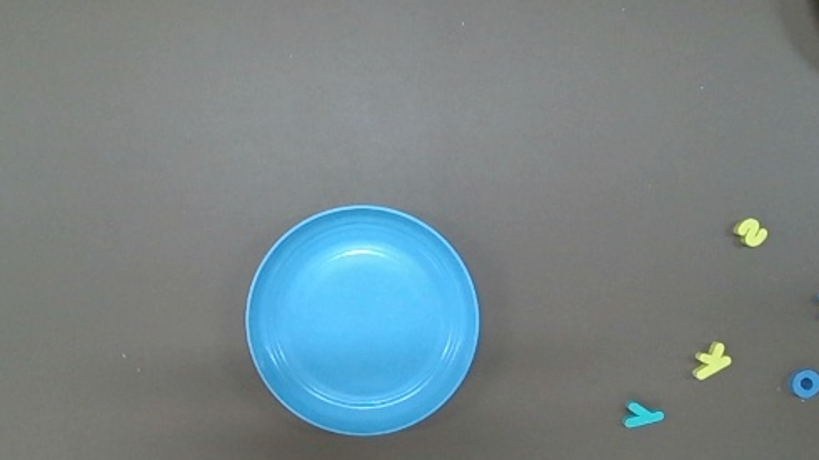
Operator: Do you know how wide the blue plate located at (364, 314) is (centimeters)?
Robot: It measures about 19.5 centimeters.
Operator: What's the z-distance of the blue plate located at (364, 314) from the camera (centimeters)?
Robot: Roughly 56.5 centimeters.
